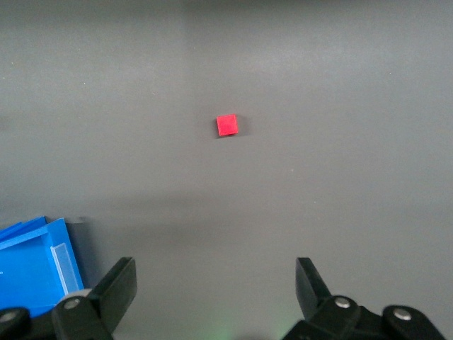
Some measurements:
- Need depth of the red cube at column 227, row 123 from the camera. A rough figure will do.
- About 53cm.
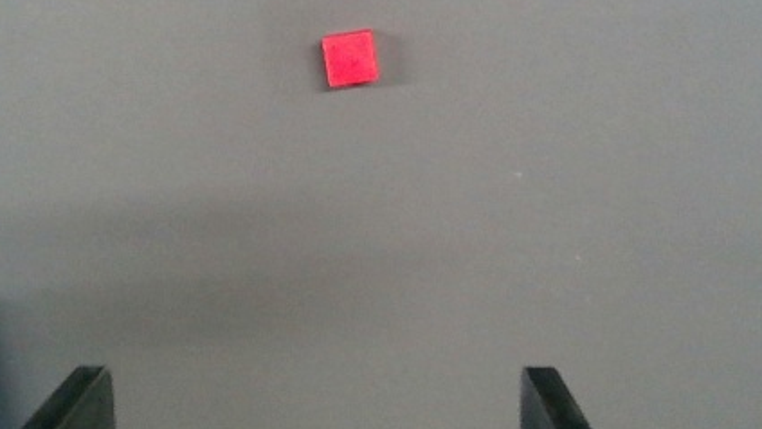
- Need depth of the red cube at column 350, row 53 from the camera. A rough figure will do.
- About 52cm.
